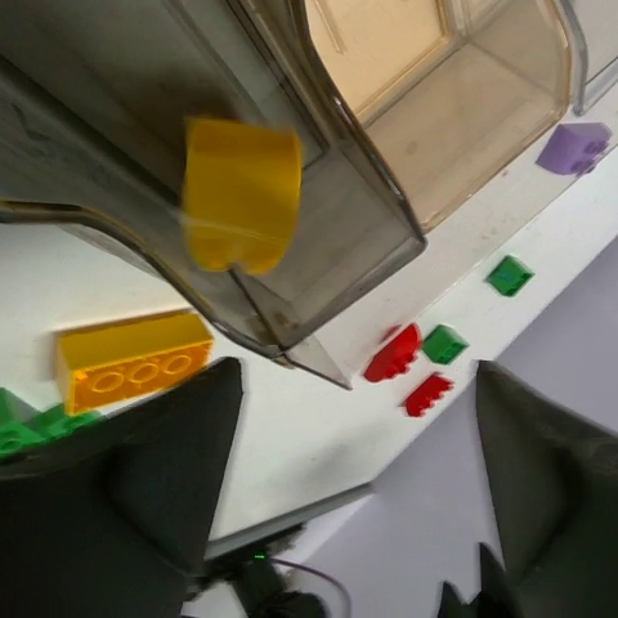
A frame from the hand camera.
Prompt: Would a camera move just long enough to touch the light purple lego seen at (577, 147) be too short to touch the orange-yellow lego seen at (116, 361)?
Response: no

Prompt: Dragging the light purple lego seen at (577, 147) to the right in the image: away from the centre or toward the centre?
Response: away from the centre

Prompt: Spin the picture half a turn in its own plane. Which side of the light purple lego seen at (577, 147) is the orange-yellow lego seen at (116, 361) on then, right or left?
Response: right

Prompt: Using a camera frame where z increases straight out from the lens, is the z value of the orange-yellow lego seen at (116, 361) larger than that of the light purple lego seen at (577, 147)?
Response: no

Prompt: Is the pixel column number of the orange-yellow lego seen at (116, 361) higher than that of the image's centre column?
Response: no

